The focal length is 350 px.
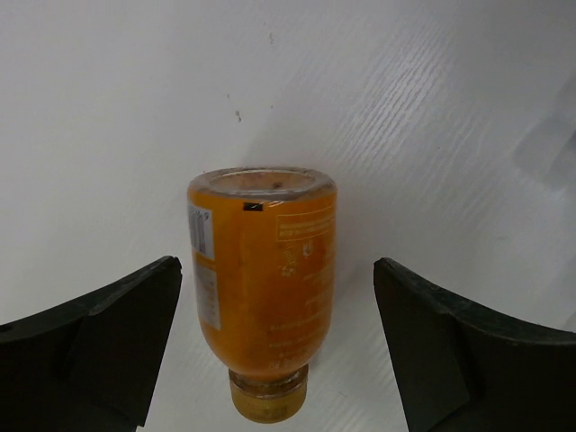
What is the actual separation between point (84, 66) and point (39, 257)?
0.116 meters

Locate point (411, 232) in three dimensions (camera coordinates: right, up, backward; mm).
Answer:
(62, -6, -180)

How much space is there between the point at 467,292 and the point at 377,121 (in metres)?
0.099

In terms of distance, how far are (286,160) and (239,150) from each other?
0.026 meters

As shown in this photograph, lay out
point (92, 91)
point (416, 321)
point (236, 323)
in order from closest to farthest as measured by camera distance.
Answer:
point (416, 321) < point (236, 323) < point (92, 91)

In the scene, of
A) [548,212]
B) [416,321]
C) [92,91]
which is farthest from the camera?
[92,91]

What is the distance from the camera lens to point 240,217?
0.120 m

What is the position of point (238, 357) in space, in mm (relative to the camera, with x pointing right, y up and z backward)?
(-20, -52, -135)

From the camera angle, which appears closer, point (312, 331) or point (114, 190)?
point (312, 331)

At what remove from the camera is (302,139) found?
184mm

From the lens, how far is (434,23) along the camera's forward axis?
0.560 ft

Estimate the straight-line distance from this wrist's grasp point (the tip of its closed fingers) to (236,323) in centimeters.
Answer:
3.2

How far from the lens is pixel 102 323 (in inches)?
3.41

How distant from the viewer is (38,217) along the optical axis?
0.209 metres

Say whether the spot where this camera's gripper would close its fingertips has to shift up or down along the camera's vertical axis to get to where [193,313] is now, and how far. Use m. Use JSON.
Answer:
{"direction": "down", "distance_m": 0.037}

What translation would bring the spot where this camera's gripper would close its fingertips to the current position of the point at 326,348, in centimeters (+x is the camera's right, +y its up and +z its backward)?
(2.5, -5.3, -4.2)

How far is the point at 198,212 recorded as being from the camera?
128mm

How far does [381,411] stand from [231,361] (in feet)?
0.335

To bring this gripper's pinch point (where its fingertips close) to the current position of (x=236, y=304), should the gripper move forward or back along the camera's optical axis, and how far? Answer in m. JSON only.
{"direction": "back", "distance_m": 0.021}

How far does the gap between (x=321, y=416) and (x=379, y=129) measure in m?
0.159

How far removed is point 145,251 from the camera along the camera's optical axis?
201 millimetres

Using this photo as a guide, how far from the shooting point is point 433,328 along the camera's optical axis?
8.6cm

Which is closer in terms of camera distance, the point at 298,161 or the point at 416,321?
the point at 416,321

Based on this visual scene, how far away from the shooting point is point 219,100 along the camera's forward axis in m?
0.188

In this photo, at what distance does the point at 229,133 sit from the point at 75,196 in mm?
100

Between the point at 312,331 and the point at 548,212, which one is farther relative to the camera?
the point at 548,212

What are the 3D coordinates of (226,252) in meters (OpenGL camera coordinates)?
(-0.023, -0.011, -0.125)
